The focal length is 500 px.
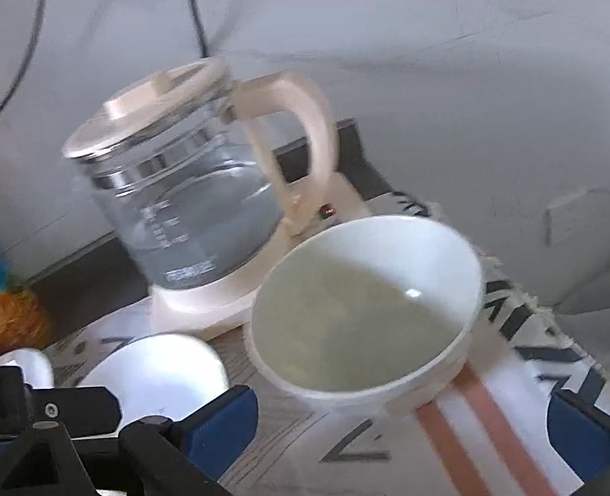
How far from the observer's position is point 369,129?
0.603m

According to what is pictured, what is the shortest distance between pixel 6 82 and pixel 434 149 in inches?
21.14

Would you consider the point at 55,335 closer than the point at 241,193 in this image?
No

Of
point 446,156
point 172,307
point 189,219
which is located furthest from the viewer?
point 446,156

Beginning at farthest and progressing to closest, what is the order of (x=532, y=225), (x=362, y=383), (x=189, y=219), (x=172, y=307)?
(x=532, y=225)
(x=172, y=307)
(x=189, y=219)
(x=362, y=383)

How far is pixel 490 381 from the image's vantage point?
0.302m

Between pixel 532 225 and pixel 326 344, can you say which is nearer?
pixel 326 344

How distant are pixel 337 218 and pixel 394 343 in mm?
149

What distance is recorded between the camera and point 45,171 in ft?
1.698

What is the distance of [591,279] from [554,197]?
0.261 metres

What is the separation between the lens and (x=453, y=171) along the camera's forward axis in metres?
0.668

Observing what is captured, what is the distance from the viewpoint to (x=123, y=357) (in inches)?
16.48

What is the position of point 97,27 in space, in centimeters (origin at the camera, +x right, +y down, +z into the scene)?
(-22.5, -22.6, 45.4)

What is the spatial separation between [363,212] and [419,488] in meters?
0.263

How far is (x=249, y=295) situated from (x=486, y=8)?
451 mm

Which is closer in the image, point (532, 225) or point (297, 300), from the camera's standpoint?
point (297, 300)

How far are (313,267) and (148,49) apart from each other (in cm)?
30.6

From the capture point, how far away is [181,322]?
0.432 meters

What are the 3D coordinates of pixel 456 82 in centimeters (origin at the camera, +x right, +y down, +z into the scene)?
(18.8, -21.5, 59.7)

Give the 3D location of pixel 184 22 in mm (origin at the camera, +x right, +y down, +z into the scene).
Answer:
(-135, -234, 479)

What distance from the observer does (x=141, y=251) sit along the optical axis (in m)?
0.403

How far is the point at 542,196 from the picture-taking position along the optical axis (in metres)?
0.737

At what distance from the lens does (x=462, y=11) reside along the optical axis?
1.783ft
